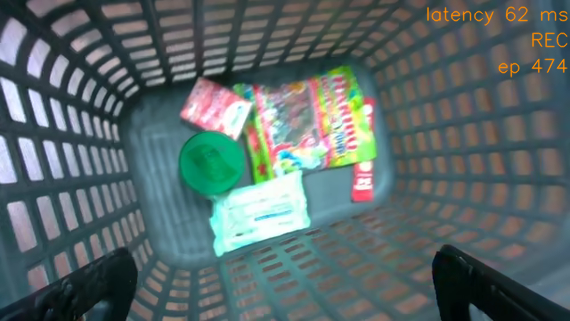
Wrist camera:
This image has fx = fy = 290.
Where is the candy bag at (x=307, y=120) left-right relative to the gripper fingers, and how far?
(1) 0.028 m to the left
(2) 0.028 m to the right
(2) 0.028 m to the right
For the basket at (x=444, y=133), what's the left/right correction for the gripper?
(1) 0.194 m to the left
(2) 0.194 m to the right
(2) 0.194 m to the right
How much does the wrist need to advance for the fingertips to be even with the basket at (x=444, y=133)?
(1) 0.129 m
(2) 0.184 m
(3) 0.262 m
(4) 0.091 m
(3) 0.262 m
